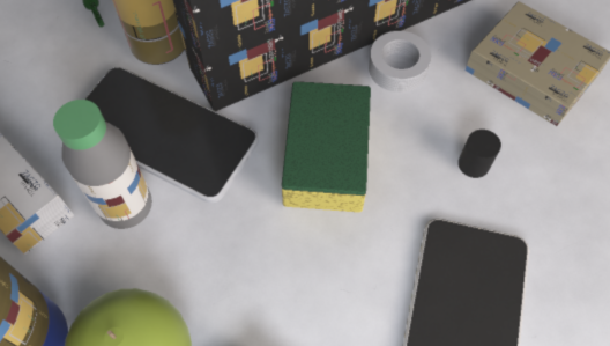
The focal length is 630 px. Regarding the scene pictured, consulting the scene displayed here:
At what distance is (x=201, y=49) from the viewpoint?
46.9 centimetres

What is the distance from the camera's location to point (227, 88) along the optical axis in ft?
1.72

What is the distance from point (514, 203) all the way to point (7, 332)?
14.71 inches

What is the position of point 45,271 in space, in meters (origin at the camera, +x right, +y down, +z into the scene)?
(-0.198, 0.075, 0.471)

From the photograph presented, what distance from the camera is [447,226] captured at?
48.3 centimetres

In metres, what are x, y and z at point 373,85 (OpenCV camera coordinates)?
(0.060, -0.076, 0.556)

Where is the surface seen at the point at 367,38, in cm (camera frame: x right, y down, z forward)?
(5.5, -11.8, 56.7)

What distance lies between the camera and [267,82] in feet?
1.79

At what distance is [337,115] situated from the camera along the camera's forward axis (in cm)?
49.8

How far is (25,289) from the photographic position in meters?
0.38

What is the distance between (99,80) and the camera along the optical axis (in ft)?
1.80

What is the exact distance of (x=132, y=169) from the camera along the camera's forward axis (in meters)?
0.44

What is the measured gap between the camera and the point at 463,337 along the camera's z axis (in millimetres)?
442
